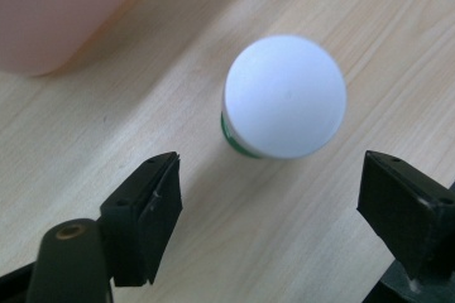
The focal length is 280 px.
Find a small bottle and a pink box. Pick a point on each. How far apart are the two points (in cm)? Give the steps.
Small bottle: pixel (283, 96), depth: about 8.6 cm
Pink box: pixel (33, 32), depth: about 9.9 cm
Difference in the image plane: about 9.2 cm
Depth difference = 9.9 - 8.6 = 1.3 cm
Distance = sqrt(difference in the image plane^2 + depth difference^2) = sqrt(9.2^2 + 1.3^2) = 9.3 cm
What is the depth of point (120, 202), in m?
0.067
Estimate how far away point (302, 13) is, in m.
0.146
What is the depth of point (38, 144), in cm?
12.7
